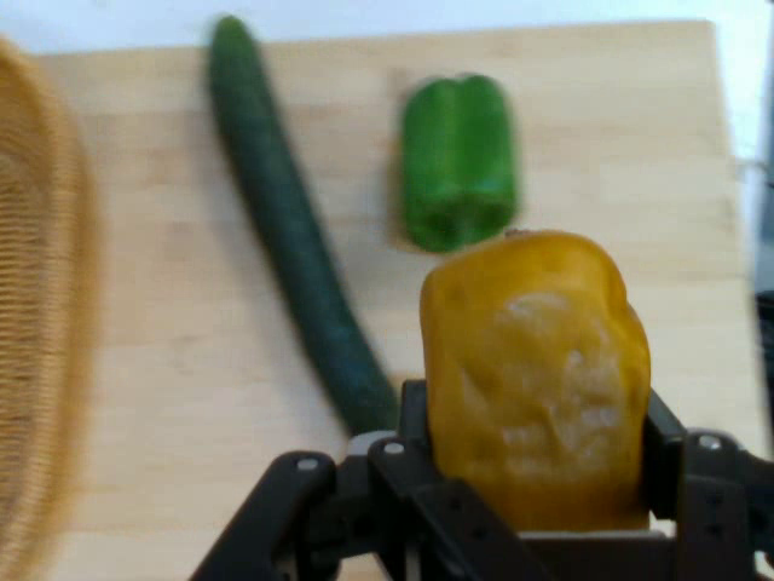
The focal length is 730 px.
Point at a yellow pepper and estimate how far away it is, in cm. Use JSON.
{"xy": [536, 374], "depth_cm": 13.8}
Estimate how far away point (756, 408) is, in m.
0.374
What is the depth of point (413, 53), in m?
0.443
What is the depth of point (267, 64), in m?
0.447
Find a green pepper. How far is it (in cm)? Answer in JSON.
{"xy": [457, 160], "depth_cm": 35.3}
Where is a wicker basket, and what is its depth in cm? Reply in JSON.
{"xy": [30, 362], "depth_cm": 39.6}
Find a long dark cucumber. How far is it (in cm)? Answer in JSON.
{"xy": [292, 259], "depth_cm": 37.7}
